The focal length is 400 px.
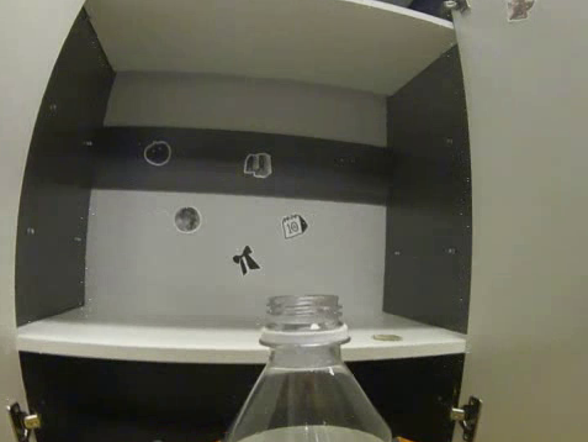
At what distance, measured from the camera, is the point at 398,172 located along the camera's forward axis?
0.61 metres

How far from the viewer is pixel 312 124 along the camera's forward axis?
25.29 inches

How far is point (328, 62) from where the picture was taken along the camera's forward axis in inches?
22.45

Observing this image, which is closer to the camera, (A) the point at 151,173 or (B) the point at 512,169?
(B) the point at 512,169

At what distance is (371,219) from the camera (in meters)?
0.66

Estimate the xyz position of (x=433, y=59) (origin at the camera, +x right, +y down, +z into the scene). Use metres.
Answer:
(0.198, -0.278, 0.523)

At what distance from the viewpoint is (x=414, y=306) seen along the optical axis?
0.53 m

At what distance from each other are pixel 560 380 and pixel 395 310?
352 mm

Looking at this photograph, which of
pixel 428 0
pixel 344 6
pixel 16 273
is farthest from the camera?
pixel 428 0

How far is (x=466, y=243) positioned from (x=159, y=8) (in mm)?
493

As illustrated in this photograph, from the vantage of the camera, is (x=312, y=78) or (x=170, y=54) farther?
(x=312, y=78)

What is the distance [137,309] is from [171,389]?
14.8 centimetres

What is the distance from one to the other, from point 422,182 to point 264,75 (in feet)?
1.05

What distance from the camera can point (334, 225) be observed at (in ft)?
2.10

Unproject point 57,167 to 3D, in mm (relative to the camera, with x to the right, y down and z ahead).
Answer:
(-277, -80, 405)

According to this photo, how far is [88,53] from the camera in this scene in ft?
1.42

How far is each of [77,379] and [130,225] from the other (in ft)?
0.88

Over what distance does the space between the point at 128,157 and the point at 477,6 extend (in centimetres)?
54.1

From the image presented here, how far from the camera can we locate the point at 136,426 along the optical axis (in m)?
0.47

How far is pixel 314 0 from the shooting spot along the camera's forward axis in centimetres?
41.0

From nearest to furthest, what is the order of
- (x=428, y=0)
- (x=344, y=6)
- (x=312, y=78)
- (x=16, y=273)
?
(x=16, y=273)
(x=344, y=6)
(x=428, y=0)
(x=312, y=78)

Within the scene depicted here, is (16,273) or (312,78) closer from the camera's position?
(16,273)

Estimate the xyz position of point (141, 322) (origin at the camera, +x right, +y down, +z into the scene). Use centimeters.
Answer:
(-18.8, 13.4, 44.6)
